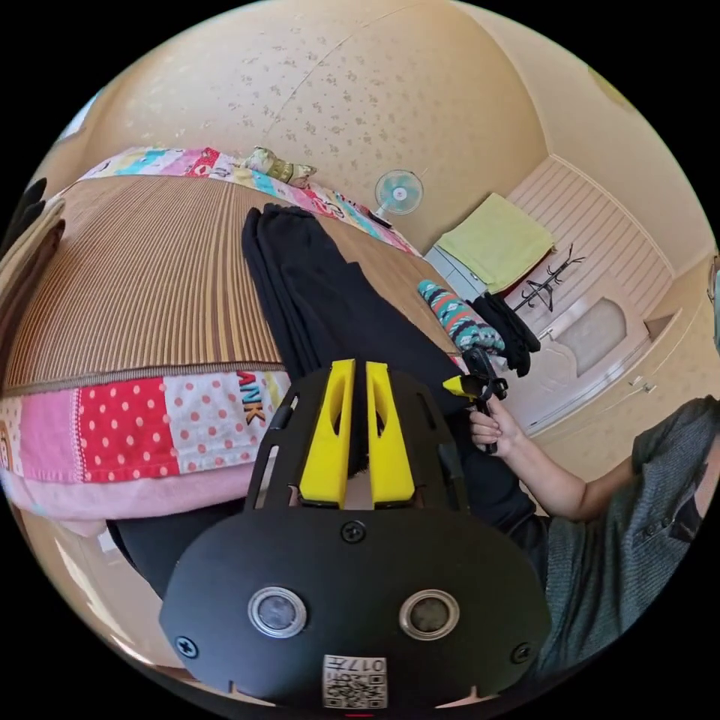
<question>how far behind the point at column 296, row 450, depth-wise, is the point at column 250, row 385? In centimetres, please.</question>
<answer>Roughly 17.8 cm farther from the camera.</answer>
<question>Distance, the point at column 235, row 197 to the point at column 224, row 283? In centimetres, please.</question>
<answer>Somewhere around 54.3 cm.</answer>
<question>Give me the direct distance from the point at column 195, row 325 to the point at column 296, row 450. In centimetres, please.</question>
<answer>27.7 cm</answer>
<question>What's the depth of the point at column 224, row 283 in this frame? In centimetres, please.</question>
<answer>Depth: 30.9 cm.</answer>
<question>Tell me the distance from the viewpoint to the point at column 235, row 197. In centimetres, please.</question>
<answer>Roughly 52.3 cm.</answer>
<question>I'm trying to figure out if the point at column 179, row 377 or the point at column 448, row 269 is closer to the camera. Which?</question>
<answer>The point at column 179, row 377 is the nearer one.</answer>
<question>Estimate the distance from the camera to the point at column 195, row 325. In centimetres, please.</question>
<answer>About 23.6 cm from the camera.</answer>
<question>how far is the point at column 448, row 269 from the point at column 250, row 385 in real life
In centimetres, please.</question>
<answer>265.6 cm</answer>
